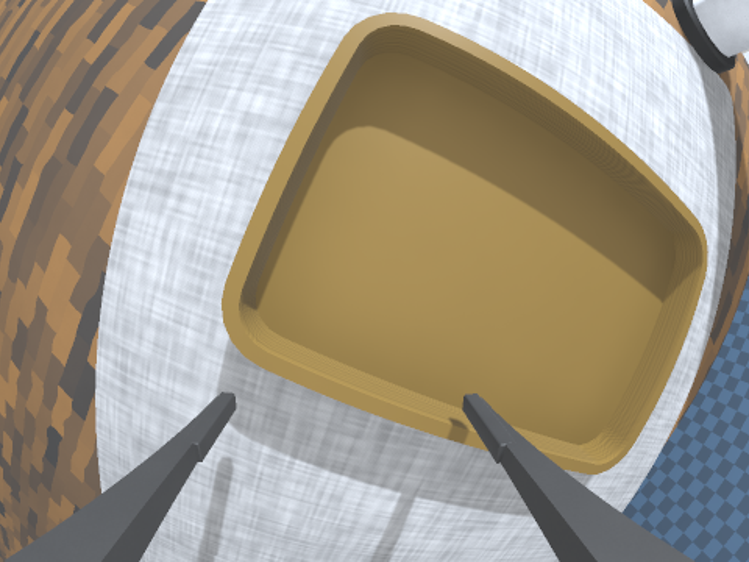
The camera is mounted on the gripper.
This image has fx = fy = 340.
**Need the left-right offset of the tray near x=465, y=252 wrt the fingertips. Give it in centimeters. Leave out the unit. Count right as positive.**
5.6

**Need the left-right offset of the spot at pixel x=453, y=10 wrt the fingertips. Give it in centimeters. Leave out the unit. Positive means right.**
5.9

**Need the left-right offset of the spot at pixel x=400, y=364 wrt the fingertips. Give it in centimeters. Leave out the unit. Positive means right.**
2.5

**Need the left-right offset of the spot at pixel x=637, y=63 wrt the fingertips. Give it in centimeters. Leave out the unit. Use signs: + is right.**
20.4

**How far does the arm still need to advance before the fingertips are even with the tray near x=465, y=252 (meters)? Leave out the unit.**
0.026

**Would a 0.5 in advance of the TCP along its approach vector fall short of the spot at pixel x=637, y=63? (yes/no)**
yes

